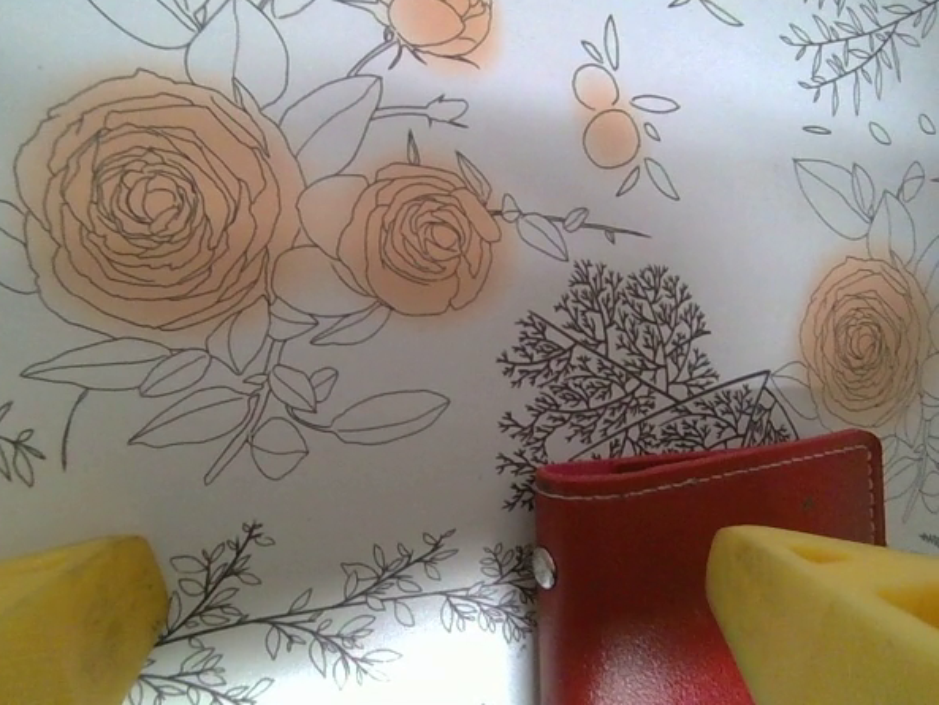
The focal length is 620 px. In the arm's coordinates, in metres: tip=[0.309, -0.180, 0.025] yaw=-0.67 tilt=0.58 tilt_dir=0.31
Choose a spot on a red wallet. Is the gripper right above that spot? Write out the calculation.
Red wallet: pixel (627, 526)
Where the gripper would land: (422, 526)
Error right in the image ≈ 0.030 m
Error up in the image ≈ 0.001 m
Image right, in the arm's axes = (cos(yaw), sin(yaw)) = (cos(-0.67), sin(-0.67)) = (0.784, -0.621)
Image up, in the arm's axes = (-sin(yaw), cos(yaw)) = (0.621, 0.784)
Move = error right × image right + error up × image up = 0.030 × (0.784, -0.621) + 0.001 × (0.621, 0.784) = (0.024, -0.018) m
Target = tip + move = (0.309, -0.180) + (0.024, -0.018) = (0.333, -0.198) m
Distance to move = √(0.024² + (-0.018)²) = 0.030 m
Lined up (within 0.02 m)? 0.030 ≥ 0.02, so no
